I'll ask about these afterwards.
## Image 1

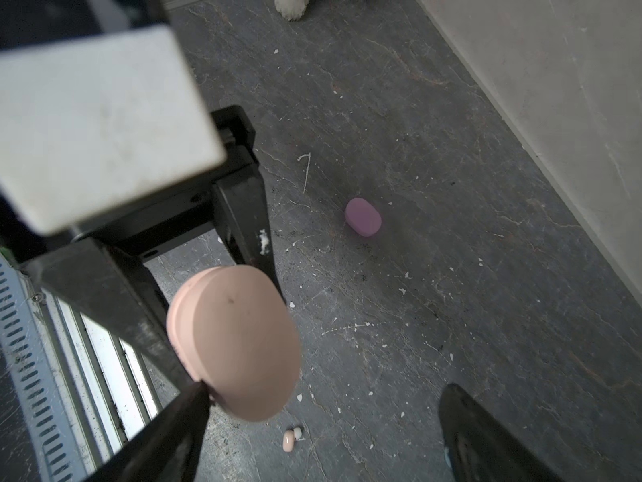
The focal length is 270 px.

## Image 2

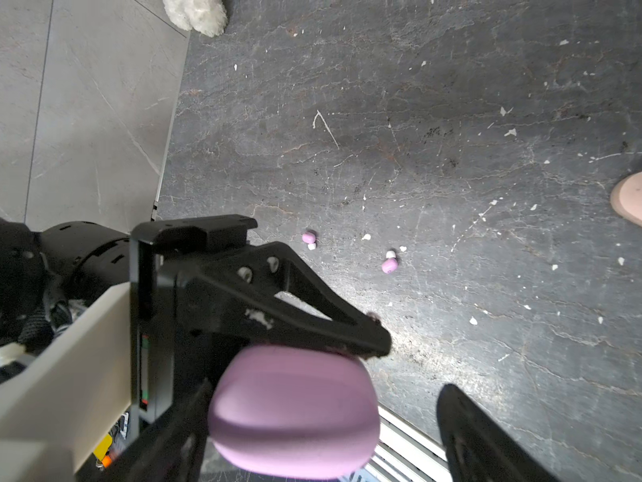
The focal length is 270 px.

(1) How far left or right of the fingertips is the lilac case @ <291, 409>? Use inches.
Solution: 0.5 inches to the left
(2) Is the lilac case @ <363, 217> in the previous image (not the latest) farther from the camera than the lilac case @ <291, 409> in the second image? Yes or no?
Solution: yes
